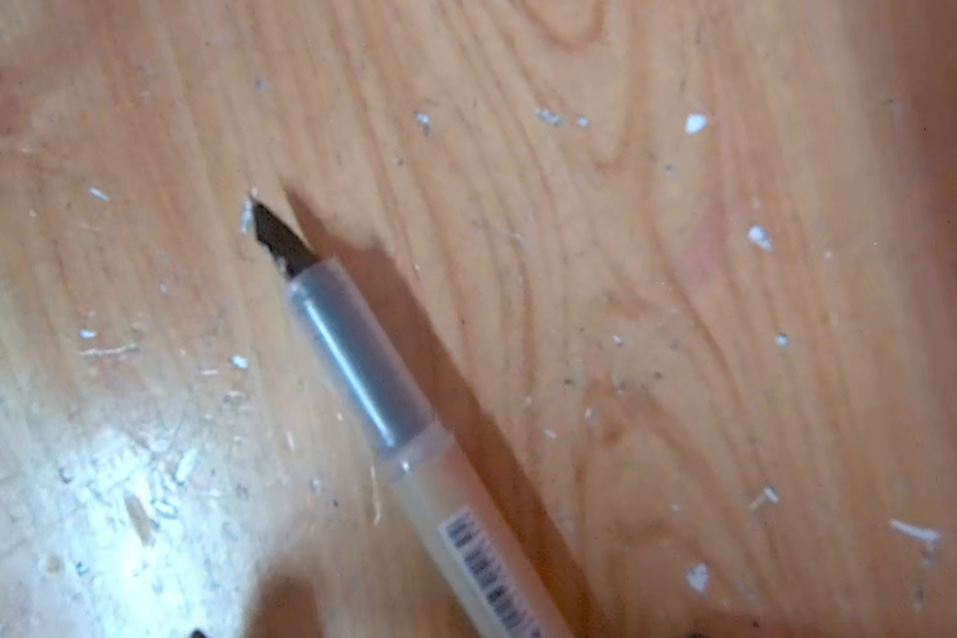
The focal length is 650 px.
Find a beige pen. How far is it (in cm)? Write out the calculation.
Position in the image: (472, 544)
Opposite edges: (437, 566), (506, 523)
Span in pixels = √((506 − 437)² + (566 − 523)²) = 81 px
True span ≈ 1.1 cm
Depth = focal length × true span ÷ span in pixels = 650 × 1.1 ÷ 81 = 8.8 cm
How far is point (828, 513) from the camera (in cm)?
9.6
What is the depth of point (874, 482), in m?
0.096
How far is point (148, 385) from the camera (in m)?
0.107
